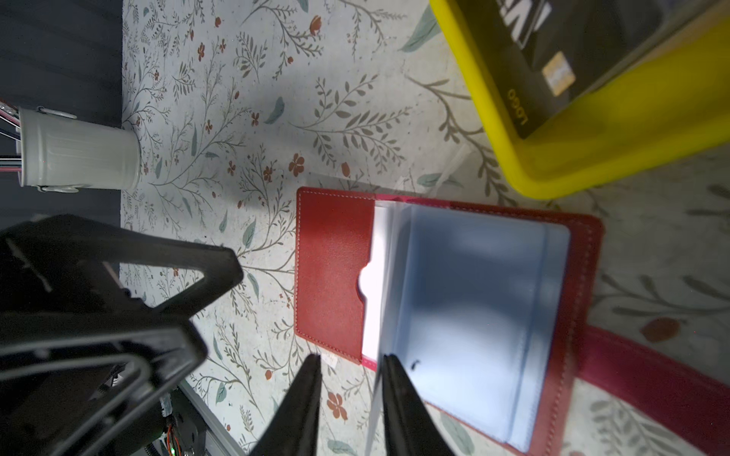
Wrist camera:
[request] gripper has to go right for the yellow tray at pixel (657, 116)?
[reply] yes
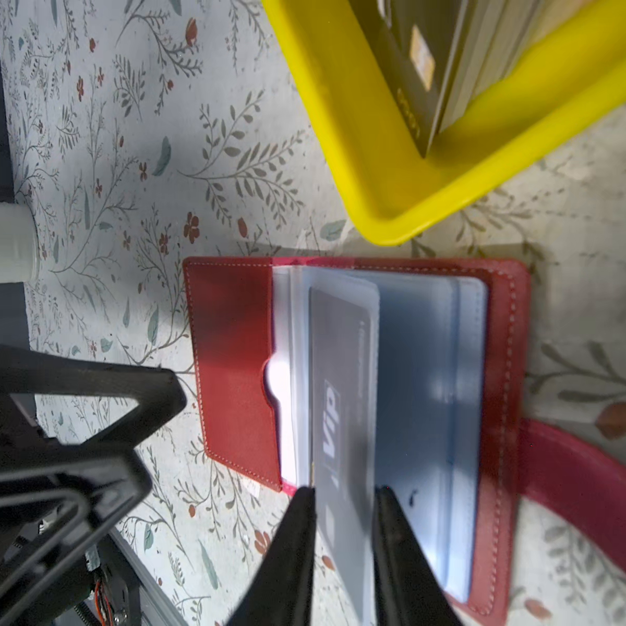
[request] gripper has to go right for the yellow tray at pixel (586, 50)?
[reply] yes
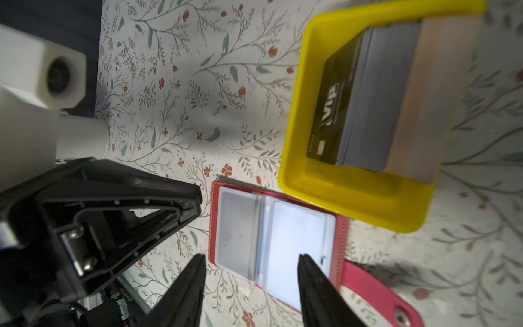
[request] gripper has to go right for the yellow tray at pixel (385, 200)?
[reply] yes
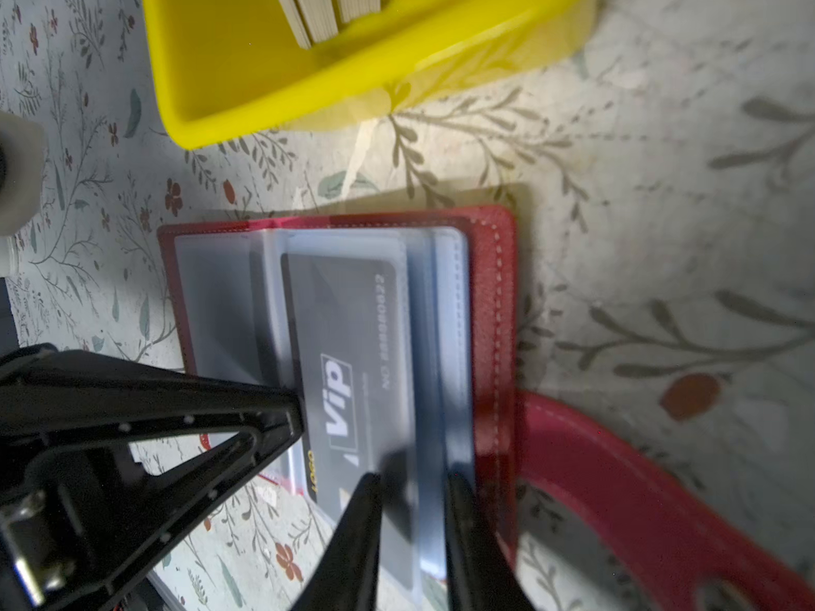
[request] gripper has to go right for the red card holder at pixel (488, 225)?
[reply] yes
